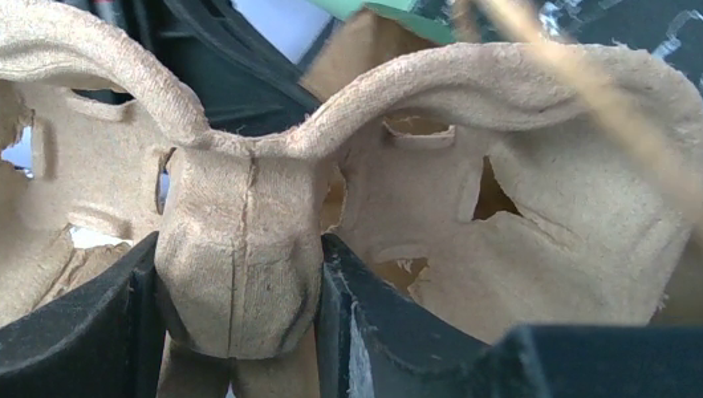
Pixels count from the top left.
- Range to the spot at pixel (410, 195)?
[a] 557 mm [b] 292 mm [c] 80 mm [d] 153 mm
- d
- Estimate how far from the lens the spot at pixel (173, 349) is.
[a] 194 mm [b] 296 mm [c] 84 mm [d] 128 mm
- d
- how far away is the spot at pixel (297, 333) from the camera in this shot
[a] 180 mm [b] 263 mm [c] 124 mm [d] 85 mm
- c
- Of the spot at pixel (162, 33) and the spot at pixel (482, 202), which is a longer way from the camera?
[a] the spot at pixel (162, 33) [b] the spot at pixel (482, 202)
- a
